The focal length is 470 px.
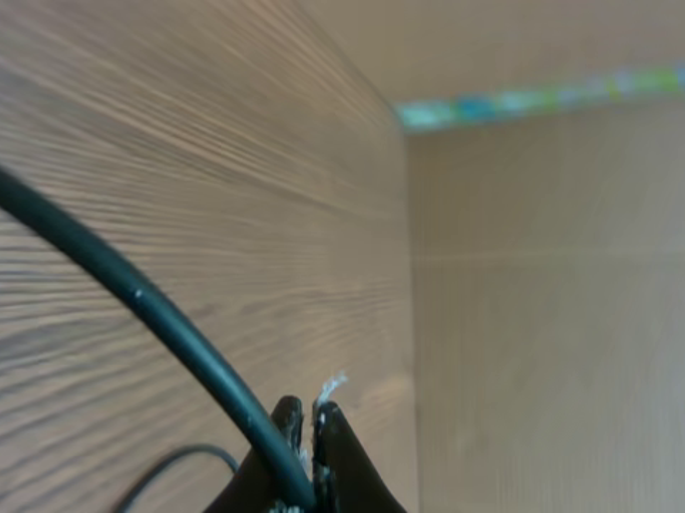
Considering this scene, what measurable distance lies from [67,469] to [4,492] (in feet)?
0.083

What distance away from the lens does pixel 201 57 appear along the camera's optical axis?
0.286 meters

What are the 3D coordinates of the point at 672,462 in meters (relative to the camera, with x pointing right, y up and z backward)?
(0.426, -0.266, -0.621)

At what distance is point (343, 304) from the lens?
47.8cm

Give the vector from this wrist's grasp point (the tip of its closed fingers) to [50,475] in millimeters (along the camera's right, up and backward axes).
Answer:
(-112, -55, -84)

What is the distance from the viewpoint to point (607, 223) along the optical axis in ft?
2.149

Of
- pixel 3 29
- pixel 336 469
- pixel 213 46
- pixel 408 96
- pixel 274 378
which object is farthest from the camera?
pixel 408 96

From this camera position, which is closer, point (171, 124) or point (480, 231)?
point (171, 124)

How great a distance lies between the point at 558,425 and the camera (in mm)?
673

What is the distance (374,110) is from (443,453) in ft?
1.742

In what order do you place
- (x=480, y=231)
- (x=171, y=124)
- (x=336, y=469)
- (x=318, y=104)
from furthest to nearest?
(x=480, y=231), (x=318, y=104), (x=171, y=124), (x=336, y=469)

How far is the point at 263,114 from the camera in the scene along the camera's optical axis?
1.152 ft

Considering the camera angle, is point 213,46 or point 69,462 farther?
point 213,46

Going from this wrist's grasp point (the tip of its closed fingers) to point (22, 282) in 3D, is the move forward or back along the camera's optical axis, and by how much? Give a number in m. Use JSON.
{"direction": "forward", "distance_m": 0.078}

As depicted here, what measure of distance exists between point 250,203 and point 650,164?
0.571 m

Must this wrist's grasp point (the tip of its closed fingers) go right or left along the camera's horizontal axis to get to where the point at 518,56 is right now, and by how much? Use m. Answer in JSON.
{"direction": "right", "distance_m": 0.214}

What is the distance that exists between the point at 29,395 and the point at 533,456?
2.269ft

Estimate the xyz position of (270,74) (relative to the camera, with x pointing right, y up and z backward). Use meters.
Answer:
(-0.057, 0.144, -0.363)

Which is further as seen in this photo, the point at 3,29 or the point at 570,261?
the point at 570,261

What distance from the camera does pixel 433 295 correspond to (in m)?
0.749

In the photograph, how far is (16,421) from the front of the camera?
0.551 feet

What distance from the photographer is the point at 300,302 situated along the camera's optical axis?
0.390 metres

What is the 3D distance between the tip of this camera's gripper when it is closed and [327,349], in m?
0.347

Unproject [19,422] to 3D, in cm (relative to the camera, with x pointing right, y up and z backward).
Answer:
(-12.4, -6.4, -16.9)

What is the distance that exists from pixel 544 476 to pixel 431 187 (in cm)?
45.9

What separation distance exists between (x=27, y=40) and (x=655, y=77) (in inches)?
28.33

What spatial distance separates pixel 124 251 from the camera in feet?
0.723
